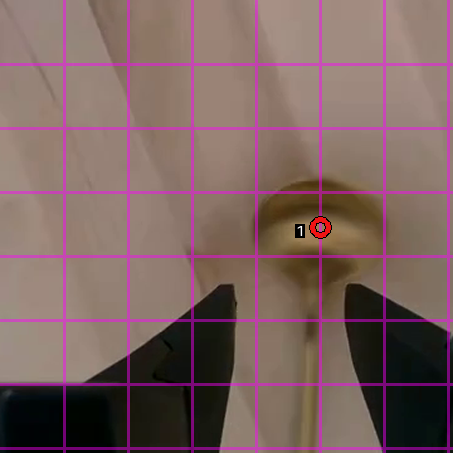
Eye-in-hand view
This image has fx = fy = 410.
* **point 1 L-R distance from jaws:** right 0.9 cm
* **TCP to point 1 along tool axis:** 2.4 cm
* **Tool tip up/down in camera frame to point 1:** up
